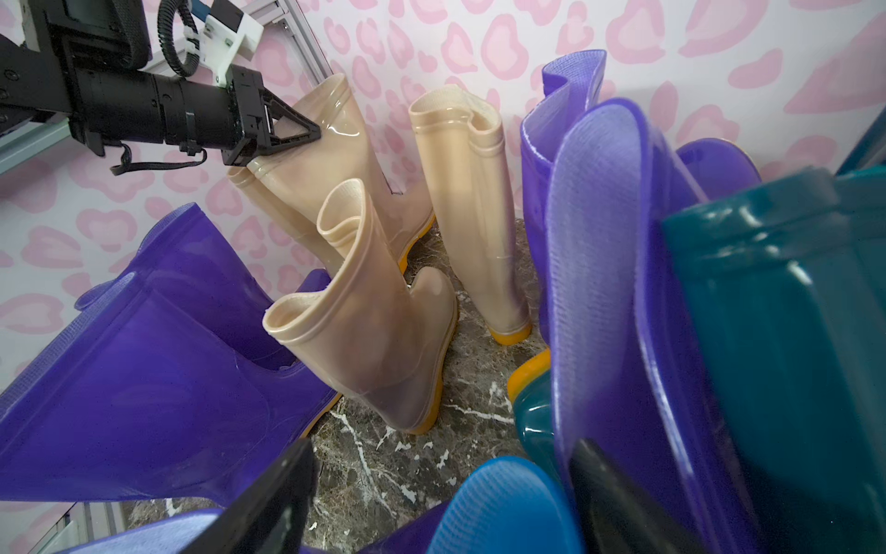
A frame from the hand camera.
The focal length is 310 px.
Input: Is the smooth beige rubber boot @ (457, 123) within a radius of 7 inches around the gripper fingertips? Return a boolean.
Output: False
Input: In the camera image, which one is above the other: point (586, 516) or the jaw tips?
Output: The jaw tips
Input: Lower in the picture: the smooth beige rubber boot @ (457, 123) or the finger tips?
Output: The finger tips
